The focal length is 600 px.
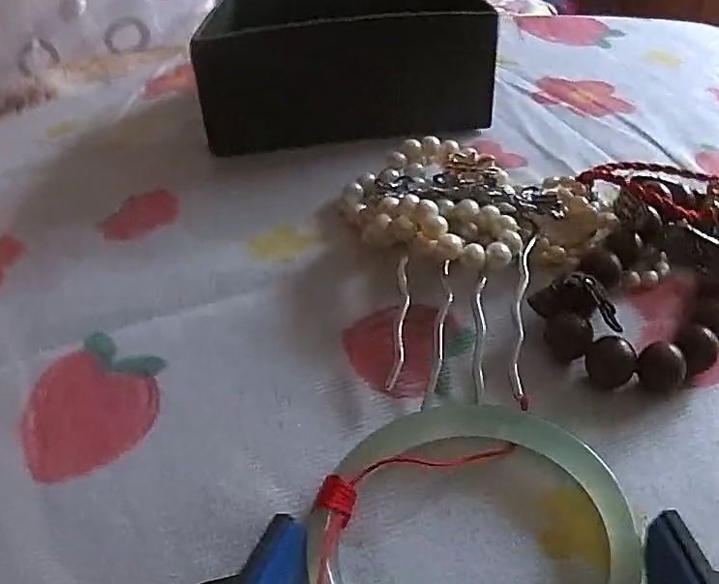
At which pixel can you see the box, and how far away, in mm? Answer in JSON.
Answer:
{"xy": [343, 56], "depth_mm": 231}

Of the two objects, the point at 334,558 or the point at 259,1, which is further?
the point at 259,1

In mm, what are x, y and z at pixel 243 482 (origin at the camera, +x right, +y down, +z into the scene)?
(-29, 45, 137)

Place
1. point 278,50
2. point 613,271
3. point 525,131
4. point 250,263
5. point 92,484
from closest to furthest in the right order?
point 92,484, point 613,271, point 250,263, point 278,50, point 525,131

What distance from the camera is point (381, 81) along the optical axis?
239 millimetres

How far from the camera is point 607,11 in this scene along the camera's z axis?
1.70 meters

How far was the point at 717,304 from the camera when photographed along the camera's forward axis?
0.15 meters

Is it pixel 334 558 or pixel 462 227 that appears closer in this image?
pixel 334 558

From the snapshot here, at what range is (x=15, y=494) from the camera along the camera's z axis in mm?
139

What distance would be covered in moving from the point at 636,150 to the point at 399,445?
18.7cm

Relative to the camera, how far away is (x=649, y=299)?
17.1cm

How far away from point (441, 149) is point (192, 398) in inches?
4.92

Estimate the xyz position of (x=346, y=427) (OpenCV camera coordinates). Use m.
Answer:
(-0.004, 0.034, 0.147)

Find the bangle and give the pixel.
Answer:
(480, 555)

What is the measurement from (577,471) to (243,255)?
0.13 metres

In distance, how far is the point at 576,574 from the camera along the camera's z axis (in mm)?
110

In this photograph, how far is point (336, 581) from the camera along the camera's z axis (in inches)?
4.51

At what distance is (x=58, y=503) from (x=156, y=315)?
0.07 metres

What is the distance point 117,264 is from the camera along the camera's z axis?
0.692ft
